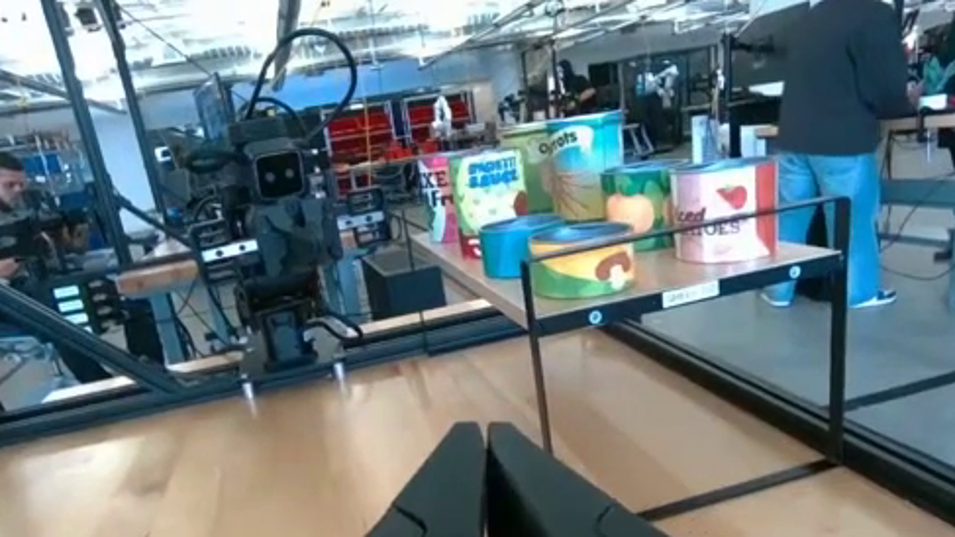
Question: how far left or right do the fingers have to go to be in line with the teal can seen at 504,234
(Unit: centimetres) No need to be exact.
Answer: right 4

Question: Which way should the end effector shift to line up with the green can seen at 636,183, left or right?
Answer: right

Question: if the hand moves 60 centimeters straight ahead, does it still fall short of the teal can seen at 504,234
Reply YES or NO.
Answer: NO

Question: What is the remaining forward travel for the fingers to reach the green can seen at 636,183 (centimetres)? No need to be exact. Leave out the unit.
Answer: 37

